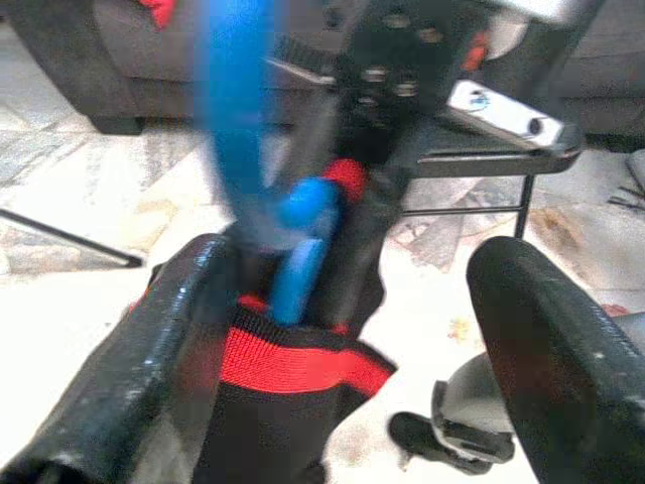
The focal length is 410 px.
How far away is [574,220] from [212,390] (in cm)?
117.2

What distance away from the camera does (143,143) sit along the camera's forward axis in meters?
1.127

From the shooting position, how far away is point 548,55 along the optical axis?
1.775 feet

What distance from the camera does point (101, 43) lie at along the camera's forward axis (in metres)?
0.920

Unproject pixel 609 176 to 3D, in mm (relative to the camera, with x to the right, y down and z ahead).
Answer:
(810, -194, 1129)

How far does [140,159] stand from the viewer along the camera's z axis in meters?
1.093

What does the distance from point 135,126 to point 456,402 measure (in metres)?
1.085

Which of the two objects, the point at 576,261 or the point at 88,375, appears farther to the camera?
the point at 576,261

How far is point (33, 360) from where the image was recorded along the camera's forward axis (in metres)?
0.792

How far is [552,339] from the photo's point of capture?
0.067 meters

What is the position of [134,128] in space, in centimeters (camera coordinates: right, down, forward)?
(-52.7, -32.8, 112.5)

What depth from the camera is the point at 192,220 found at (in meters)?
0.991

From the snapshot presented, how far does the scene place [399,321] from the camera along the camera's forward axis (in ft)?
2.829

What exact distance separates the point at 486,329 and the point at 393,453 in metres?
0.728

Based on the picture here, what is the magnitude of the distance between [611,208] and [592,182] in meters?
0.096

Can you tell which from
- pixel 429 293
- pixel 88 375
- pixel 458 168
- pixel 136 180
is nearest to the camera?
pixel 88 375

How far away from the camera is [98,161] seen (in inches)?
42.69

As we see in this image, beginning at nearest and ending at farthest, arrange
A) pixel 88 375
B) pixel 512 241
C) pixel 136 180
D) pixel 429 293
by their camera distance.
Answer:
pixel 88 375, pixel 512 241, pixel 429 293, pixel 136 180

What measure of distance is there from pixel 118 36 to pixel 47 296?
59.5 centimetres

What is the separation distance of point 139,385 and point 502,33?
0.141 m

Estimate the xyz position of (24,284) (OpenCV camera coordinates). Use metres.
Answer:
(-0.654, 0.086, 0.880)

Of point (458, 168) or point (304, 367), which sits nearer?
point (304, 367)

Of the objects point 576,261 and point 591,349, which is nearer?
point 591,349
